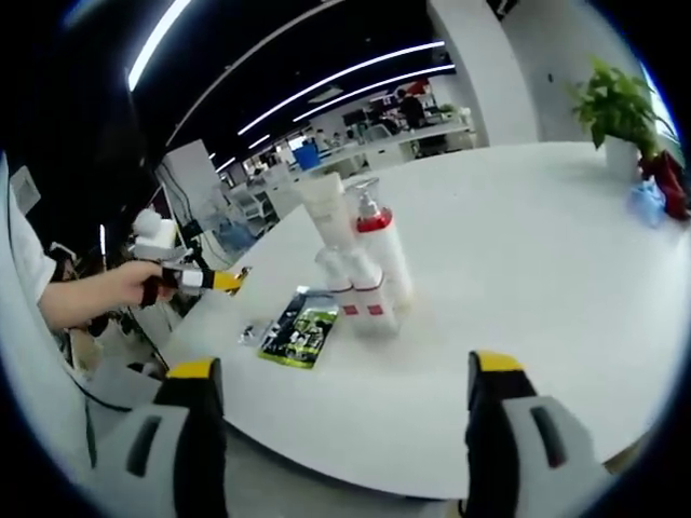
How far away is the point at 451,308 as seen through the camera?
25.2 cm

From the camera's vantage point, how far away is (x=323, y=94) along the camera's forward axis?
4560 mm

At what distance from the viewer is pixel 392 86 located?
4272 mm

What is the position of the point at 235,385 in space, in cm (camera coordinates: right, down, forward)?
(-15.9, 19.0, 26.7)

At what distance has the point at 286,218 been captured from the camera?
0.964 m

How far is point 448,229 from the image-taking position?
0.399m

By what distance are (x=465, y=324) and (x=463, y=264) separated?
112mm

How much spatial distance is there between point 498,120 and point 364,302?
2.705 meters

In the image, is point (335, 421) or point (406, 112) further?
point (406, 112)

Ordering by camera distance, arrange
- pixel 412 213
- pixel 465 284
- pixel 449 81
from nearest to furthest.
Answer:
pixel 465 284
pixel 412 213
pixel 449 81

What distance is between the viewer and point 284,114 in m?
4.630

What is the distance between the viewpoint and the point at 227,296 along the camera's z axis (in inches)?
21.07

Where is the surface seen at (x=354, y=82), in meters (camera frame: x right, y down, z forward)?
(0.266, -4.293, 4.338)

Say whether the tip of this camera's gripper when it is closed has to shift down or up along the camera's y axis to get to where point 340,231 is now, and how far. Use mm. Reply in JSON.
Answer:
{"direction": "up", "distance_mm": 85}

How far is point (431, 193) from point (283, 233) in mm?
514

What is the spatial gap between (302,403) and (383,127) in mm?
3715

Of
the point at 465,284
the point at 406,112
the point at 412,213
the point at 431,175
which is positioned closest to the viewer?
the point at 465,284

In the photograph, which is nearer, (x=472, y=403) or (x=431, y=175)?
(x=472, y=403)

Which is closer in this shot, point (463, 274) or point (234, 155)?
point (463, 274)

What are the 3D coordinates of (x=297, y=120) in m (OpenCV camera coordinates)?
(-1.150, -3.399, 4.796)

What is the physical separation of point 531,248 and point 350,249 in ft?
0.933

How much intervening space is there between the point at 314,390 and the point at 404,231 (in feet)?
1.148

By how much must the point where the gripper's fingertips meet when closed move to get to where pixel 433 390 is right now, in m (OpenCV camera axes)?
(0.075, 0.072, 0.050)

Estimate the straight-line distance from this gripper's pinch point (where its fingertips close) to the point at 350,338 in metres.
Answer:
0.159

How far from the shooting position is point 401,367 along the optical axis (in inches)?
8.47

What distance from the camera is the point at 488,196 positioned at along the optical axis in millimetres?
441

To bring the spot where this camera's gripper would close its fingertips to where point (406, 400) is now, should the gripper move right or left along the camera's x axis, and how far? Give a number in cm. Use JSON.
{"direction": "right", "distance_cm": 4.9}
